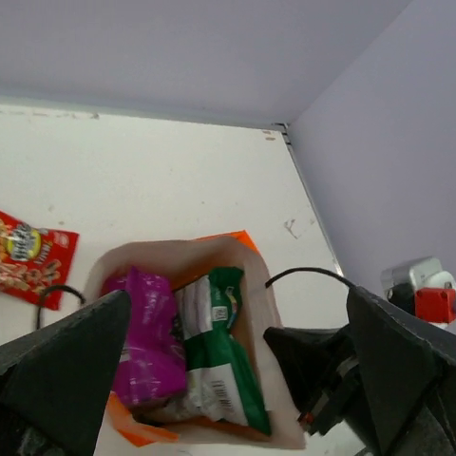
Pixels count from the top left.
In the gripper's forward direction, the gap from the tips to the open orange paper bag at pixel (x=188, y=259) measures 15.4 centimeters.
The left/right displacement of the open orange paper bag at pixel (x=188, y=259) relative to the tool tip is 6.5 centimeters left.
